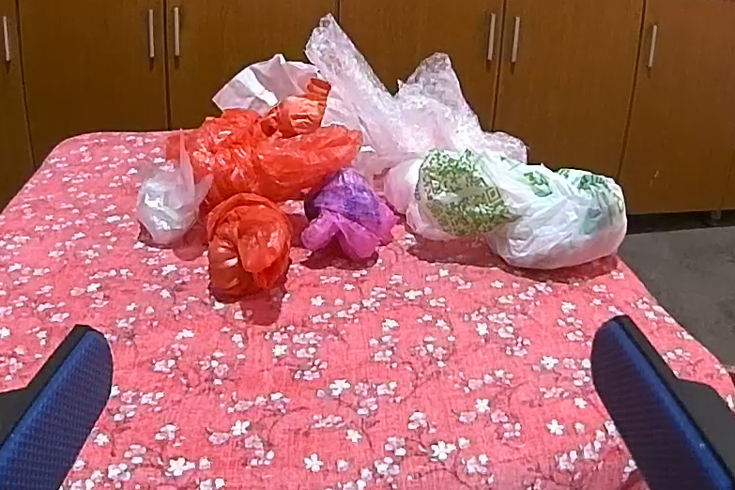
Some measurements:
small white bag (x, y) ... x=170, y=199
pixel of the red bag ball ... x=248, y=243
the white-and-green bag near x=520, y=208 depth from viewpoint ... 41.8cm
pixel of the purple bag ... x=348, y=213
